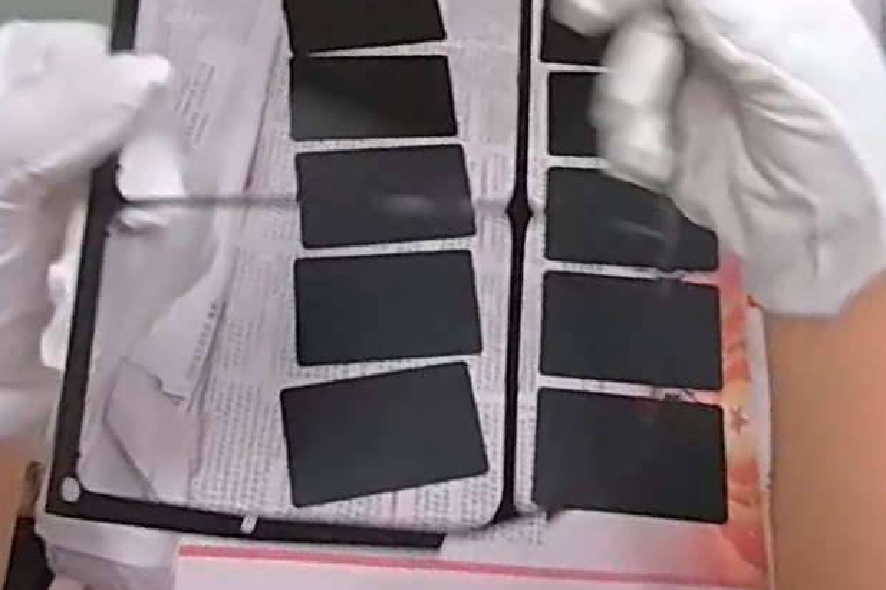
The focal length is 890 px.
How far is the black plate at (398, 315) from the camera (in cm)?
42.2
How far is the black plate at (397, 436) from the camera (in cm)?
39.6
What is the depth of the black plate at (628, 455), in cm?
40.0
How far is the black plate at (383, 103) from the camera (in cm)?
47.2
